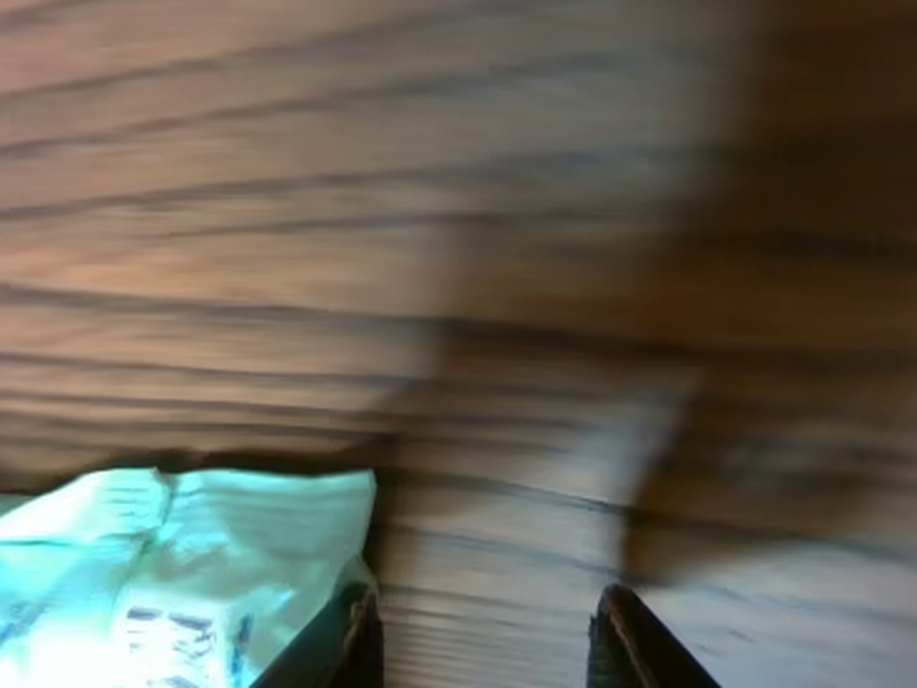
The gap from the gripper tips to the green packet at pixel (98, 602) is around 2in.
